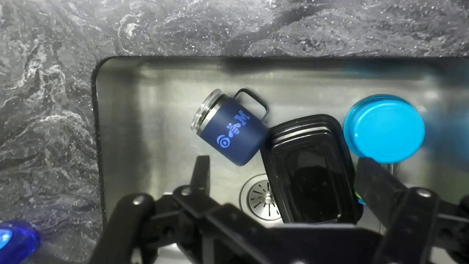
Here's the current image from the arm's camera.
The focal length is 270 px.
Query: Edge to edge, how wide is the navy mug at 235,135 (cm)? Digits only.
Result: 12
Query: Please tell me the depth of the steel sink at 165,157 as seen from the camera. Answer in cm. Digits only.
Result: 56
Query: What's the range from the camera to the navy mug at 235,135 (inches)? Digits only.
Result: 17
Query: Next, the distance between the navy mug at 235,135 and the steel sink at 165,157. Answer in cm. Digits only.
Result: 19
